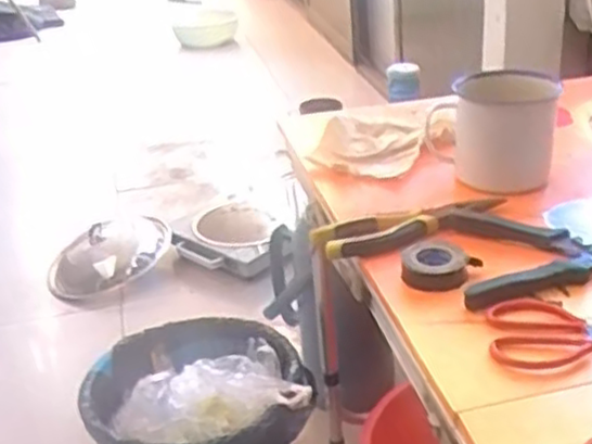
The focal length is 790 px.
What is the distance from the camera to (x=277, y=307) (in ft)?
4.054

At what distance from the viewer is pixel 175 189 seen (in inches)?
77.33

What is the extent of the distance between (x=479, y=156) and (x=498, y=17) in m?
0.501

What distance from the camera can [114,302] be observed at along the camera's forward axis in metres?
1.668

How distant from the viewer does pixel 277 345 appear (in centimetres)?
108.2

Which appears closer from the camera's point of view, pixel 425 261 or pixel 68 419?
pixel 425 261

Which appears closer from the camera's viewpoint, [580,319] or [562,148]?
[580,319]

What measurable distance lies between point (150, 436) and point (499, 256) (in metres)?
0.516

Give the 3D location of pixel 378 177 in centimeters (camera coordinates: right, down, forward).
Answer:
(8.7, -4.5, 81.3)

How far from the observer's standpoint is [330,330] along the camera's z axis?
1076 millimetres

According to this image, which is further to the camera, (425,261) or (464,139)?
(464,139)

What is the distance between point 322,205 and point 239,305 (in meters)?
0.821

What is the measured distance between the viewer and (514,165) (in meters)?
0.748

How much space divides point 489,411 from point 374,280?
0.639 feet

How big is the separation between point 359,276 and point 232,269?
0.998m

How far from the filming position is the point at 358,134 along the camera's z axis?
0.858 metres

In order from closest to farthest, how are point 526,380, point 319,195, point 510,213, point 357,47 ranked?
point 526,380, point 510,213, point 319,195, point 357,47

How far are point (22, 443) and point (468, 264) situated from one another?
3.957ft

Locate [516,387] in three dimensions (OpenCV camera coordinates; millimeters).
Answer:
(148, 110, 509)

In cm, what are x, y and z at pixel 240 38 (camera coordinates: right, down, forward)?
(-17.1, -57.8, 259.8)

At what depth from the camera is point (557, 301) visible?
1.914ft

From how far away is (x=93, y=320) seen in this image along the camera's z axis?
1.665m

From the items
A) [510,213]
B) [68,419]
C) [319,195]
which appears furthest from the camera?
[68,419]
